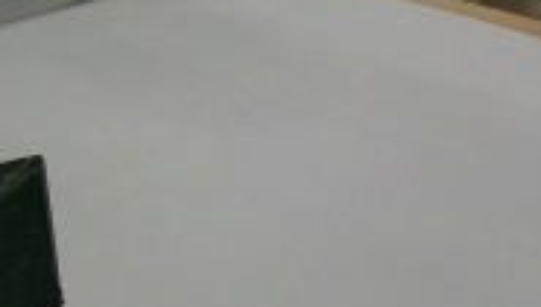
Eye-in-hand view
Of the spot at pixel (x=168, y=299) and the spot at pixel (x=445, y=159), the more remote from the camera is the spot at pixel (x=445, y=159).
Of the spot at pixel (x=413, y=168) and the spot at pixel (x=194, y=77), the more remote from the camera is the spot at pixel (x=194, y=77).
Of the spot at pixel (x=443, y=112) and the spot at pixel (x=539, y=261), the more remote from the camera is the spot at pixel (x=443, y=112).
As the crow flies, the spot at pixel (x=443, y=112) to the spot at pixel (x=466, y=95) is 1.1 in.
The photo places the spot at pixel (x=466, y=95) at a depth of 13.7 in.
